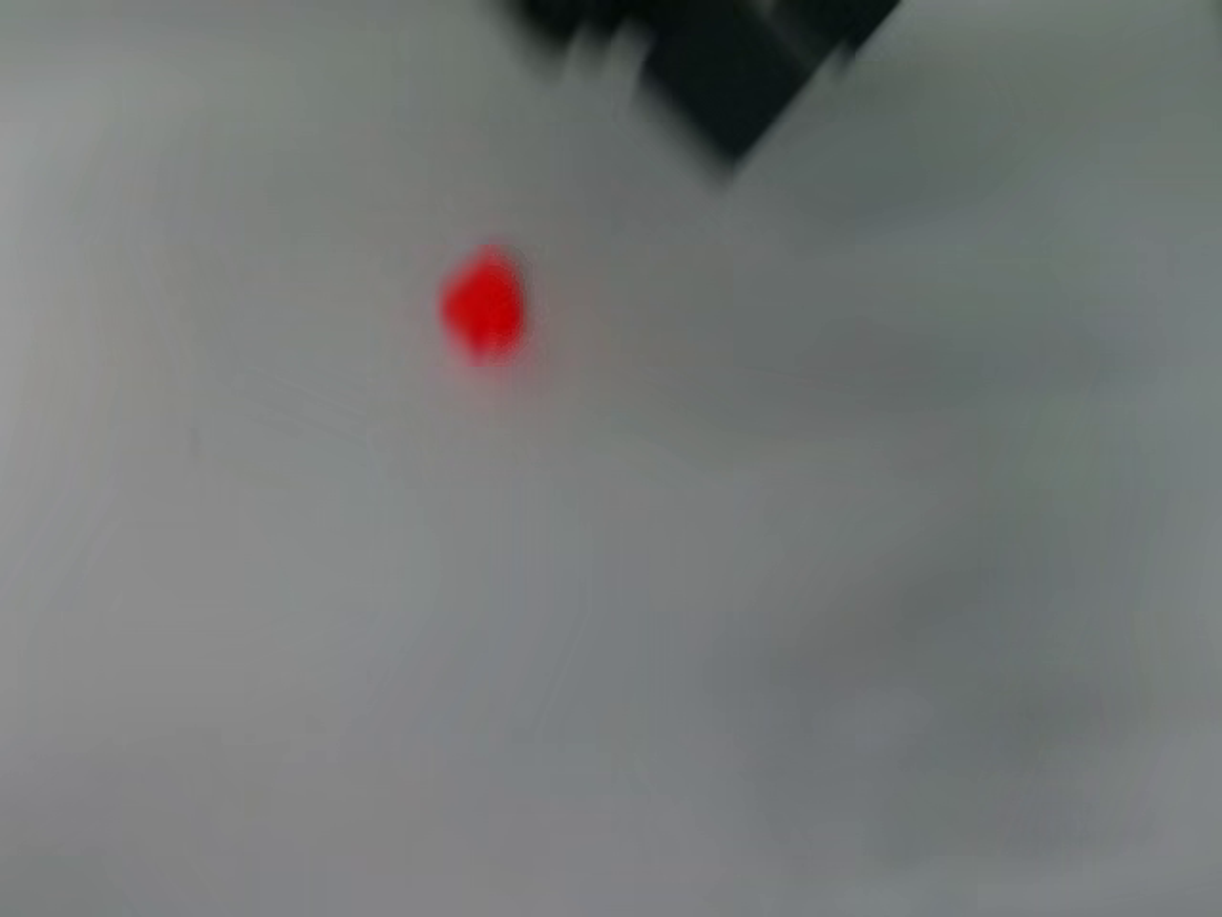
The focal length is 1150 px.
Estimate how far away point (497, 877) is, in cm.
23.3
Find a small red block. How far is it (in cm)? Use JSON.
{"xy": [482, 297], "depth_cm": 27.1}
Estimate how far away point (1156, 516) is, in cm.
25.2
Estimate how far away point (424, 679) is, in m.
0.245
